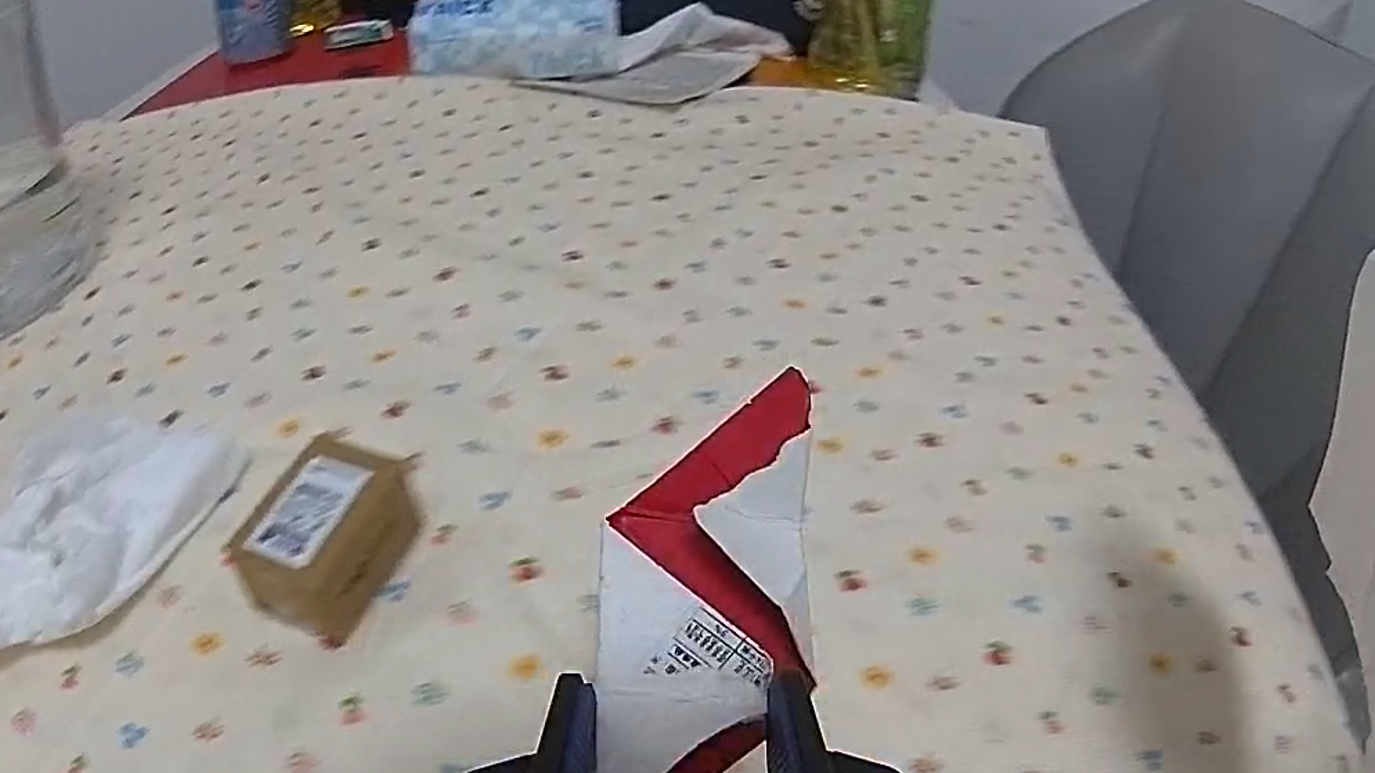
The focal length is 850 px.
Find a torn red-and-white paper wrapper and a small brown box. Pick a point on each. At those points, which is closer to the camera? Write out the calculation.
Torn red-and-white paper wrapper: pixel (702, 563), depth: about 14.1 cm
Small brown box: pixel (325, 538), depth: about 19.9 cm
Compare the depths: 14.1 < 19.9
Answer: torn red-and-white paper wrapper
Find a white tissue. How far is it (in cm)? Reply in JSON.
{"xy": [109, 494], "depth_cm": 22.1}
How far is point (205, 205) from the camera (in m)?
0.389
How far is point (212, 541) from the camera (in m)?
0.228
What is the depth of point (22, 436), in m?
0.253
